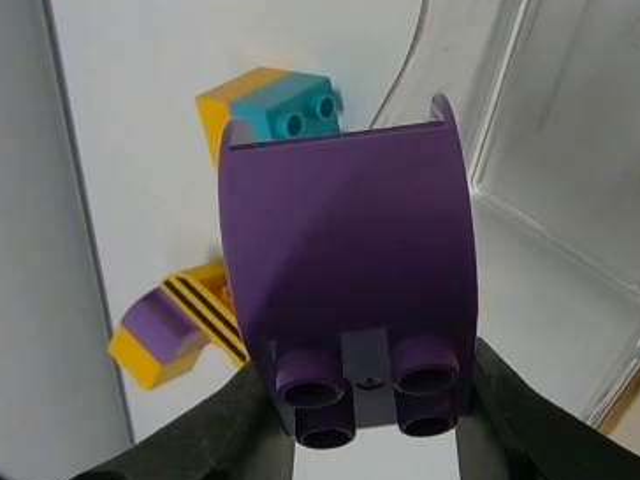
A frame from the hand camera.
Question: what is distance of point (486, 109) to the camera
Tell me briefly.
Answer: It's roughly 203 mm from the lens.

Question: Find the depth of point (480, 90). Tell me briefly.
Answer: Point (480, 90) sits about 202 mm away.

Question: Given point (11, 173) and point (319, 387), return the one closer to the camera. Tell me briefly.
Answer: Going with point (319, 387).

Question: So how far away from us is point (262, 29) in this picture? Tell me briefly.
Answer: Point (262, 29) sits about 257 mm away.

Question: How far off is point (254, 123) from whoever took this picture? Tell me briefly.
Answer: 235 mm or so.

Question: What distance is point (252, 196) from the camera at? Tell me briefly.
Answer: The camera is 100 mm from point (252, 196).

